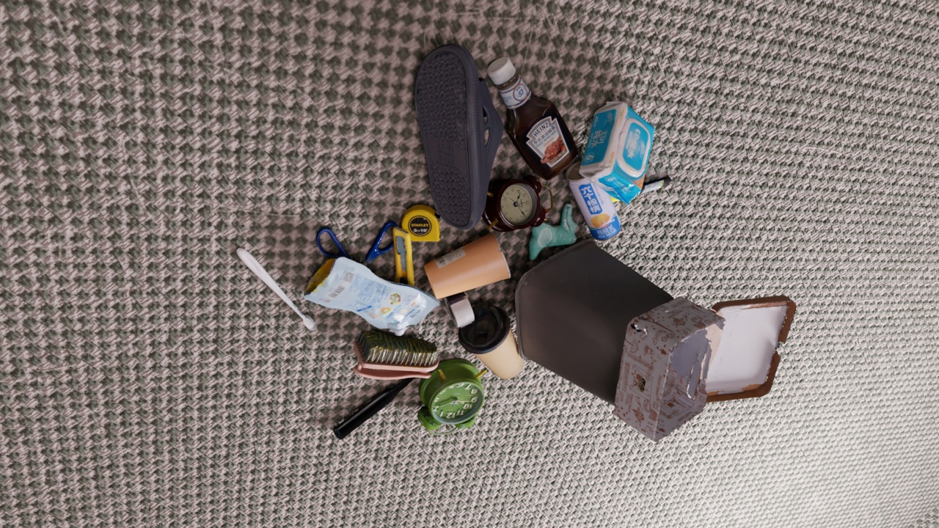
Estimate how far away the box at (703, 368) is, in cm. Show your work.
Edge pixels: (615, 391), (794, 315)
Physical span parallel to the image plane ≈ 28.5 cm
Span in pixels = √((794 − 615)² + (391 − 315)²) = 194 px
Focal length ≈ 670 px
Depth = focal length × physical span ÷ span in pixels = 670 × 28.5 ÷ 194 = 98.4 cm
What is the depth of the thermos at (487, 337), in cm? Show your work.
Edge pixels: (461, 327), (517, 375)
Physical span parallel to the image plane ≈ 12.9 cm
Span in pixels = √((517 − 461)² + (375 − 327)²) = 74 px
Depth = focal length × physical span ÷ span in pixels = 670 × 12.9 ÷ 74 = 116.8 cm
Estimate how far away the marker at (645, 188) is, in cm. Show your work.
Edge pixels: (611, 200), (671, 179)
Physical span parallel to the image plane ≈ 10.8 cm
Span in pixels = √((671 − 611)² + (200 − 179)²) = 64 px
Depth = focal length × physical span ÷ span in pixels = 670 × 10.8 ÷ 64 = 113.1 cm
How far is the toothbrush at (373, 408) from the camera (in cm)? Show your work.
Edge pixels: (335, 436), (410, 378)
Physical span parallel to the image plane ≈ 16.7 cm
Span in pixels = √((410 − 335)² + (436 − 378)²) = 95 px
Depth = focal length × physical span ÷ span in pixels = 670 × 16.7 ÷ 95 = 117.8 cm
